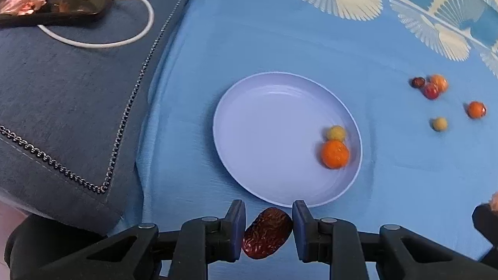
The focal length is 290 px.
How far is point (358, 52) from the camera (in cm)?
52.1
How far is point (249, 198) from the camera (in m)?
0.331
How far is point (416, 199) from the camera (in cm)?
38.7
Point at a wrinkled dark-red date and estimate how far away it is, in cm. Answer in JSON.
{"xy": [266, 233], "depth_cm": 14.6}
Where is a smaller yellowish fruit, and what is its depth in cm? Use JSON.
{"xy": [336, 133], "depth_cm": 38.5}
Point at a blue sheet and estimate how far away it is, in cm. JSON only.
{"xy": [279, 40], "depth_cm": 48.7}
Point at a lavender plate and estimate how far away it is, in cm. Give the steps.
Position in the image: (271, 126)
Endpoints: (218, 103), (356, 176)
Size in pixels = sqrt((356 - 218)**2 + (176 - 103)**2) = 156 px
Physical size ~ 19.9 cm
Depth = focal length * physical size / size in pixels = 290 * 19.9 / 156 = 37.0 cm
